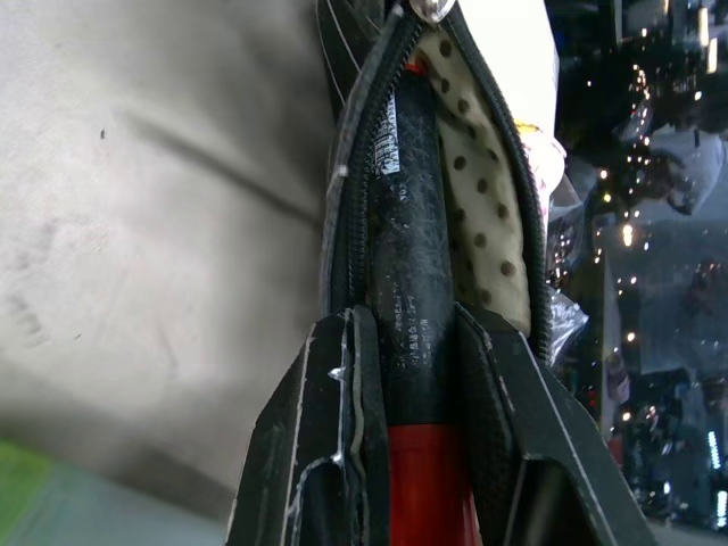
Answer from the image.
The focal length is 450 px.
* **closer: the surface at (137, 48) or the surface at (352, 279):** The surface at (352, 279)
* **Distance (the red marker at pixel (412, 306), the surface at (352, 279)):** 0.6 inches
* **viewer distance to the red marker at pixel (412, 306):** 3.5 inches
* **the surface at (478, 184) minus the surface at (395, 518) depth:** 1.1 inches
